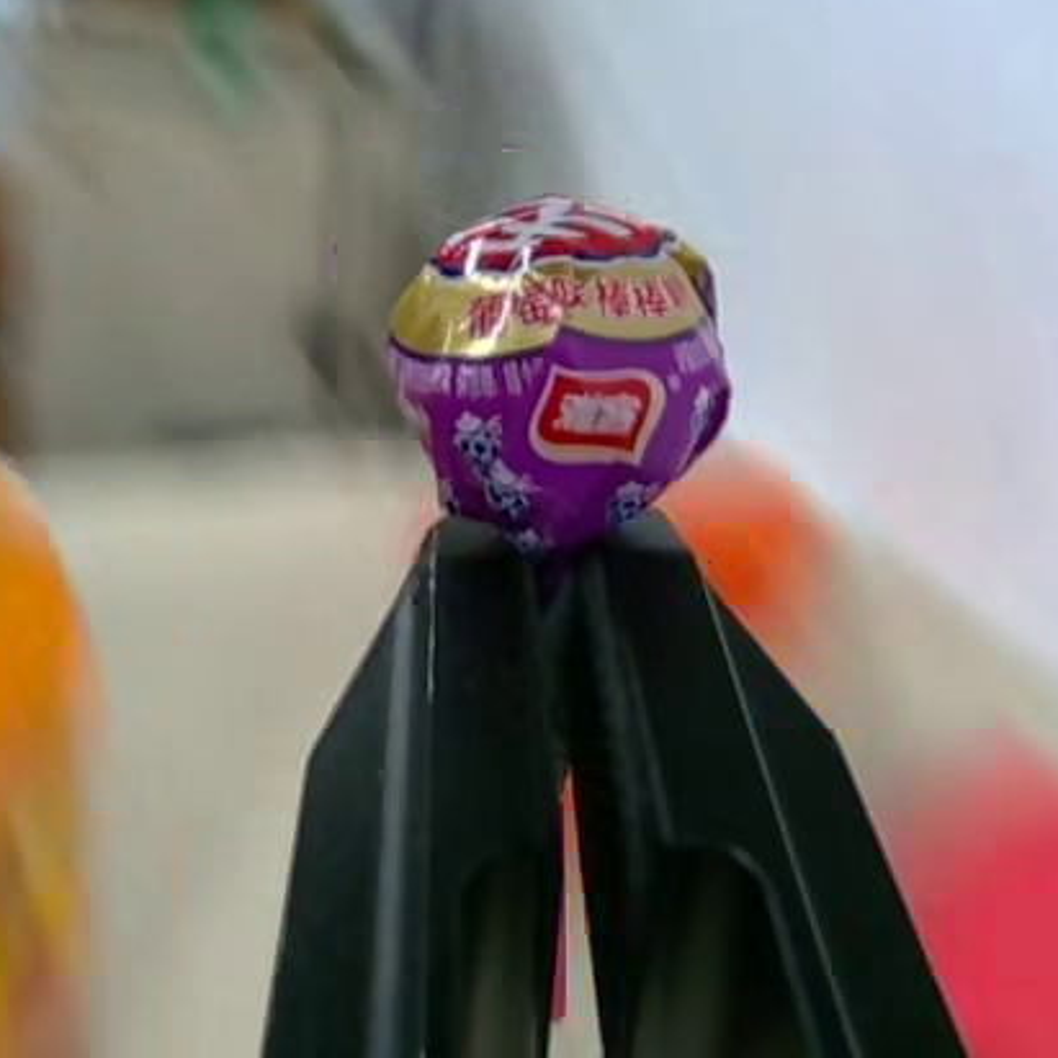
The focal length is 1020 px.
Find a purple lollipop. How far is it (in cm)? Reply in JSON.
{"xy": [562, 371], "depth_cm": 7.6}
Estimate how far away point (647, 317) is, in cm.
7.9
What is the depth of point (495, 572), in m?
0.077
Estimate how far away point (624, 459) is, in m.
0.079
